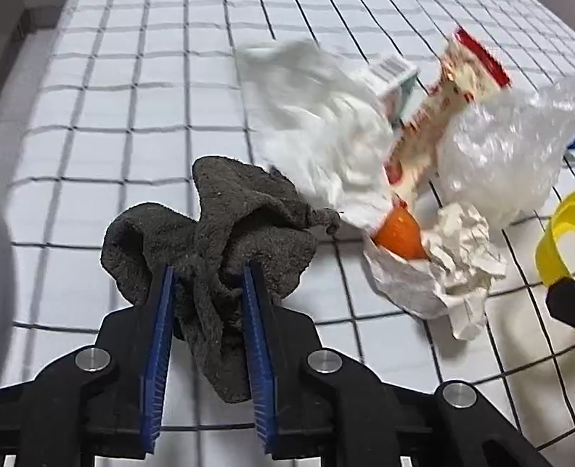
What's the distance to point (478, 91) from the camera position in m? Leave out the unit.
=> 0.222
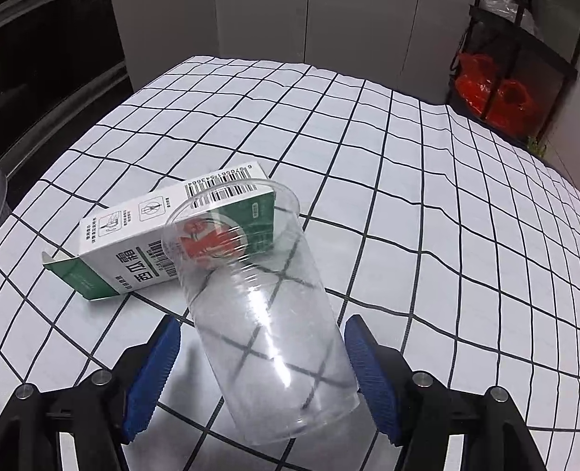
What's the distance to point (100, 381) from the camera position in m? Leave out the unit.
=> 0.062
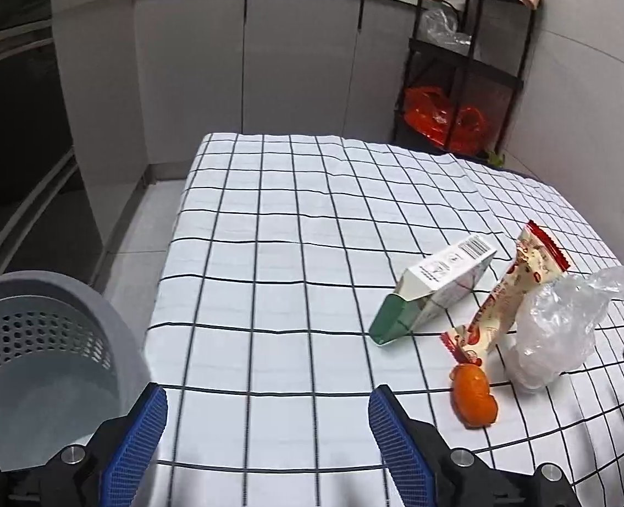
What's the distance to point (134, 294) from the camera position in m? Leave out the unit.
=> 0.768
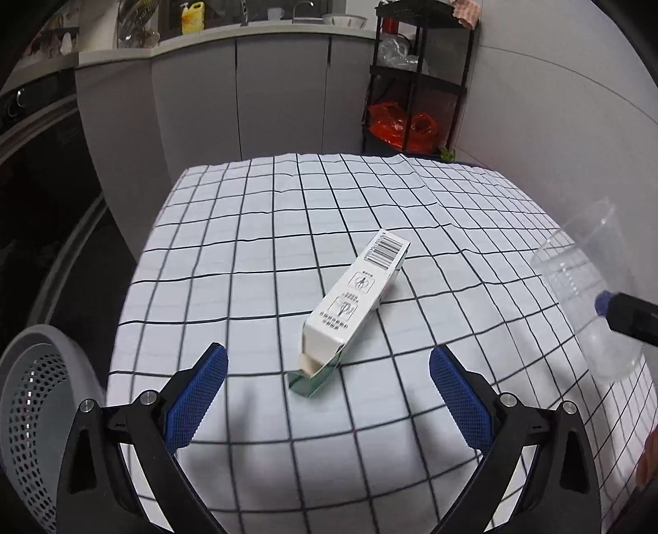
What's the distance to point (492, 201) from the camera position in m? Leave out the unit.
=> 0.363
